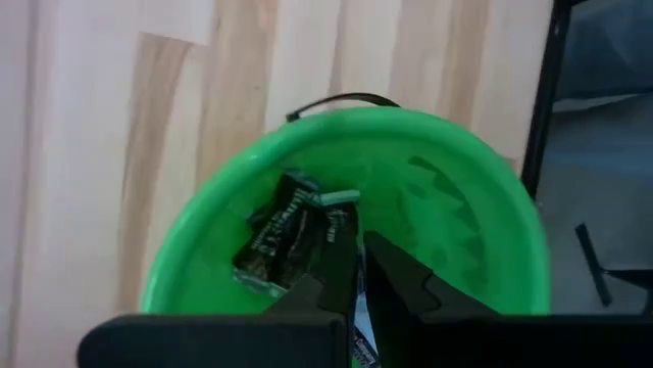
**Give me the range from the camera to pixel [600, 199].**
around 1.45 m

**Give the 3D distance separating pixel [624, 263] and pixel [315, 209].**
around 1.95 m

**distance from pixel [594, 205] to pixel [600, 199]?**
around 0.04 m

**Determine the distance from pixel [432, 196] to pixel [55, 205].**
around 0.24 m

